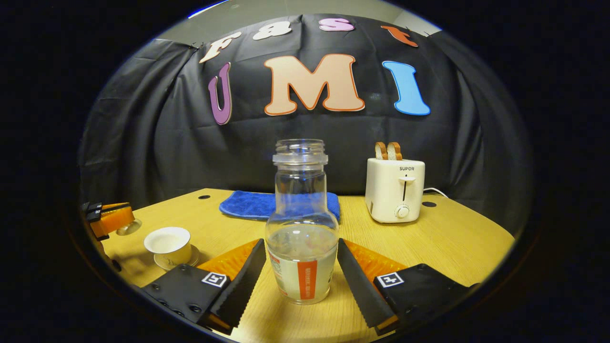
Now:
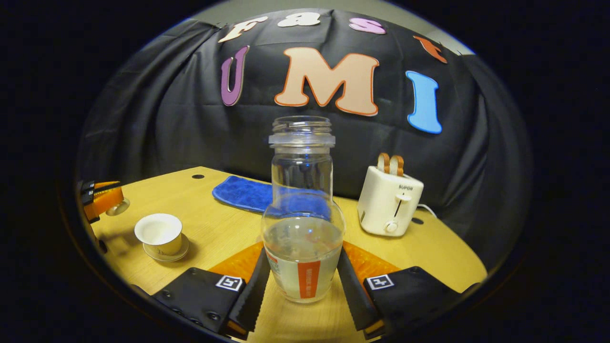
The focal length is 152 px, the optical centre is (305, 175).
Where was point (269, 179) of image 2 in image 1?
[273, 190]
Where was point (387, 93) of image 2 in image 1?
[369, 85]
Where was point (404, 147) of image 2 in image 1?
[398, 133]
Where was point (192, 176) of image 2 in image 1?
[199, 197]
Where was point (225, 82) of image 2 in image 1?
[214, 101]
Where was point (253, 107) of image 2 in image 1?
[246, 122]
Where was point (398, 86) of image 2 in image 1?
[378, 78]
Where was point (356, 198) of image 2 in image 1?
[363, 193]
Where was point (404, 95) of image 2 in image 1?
[386, 85]
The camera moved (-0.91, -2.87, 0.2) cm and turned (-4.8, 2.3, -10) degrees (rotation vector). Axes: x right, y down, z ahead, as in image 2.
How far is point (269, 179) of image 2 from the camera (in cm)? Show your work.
Same point in image 1: (273, 190)
Lens distortion: small
Corrected for the turn = (273, 190) rotated by (4.8, -2.3, 10) degrees = (266, 171)
Disparity in y = 171 − 179 = -8 px, too small to triangulate
Estimated depth ≈ 59.8 cm
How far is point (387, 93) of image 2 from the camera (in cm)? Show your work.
Same point in image 1: (369, 85)
Lens distortion: too large to triangulate
Estimated depth ≈ 38.8 cm
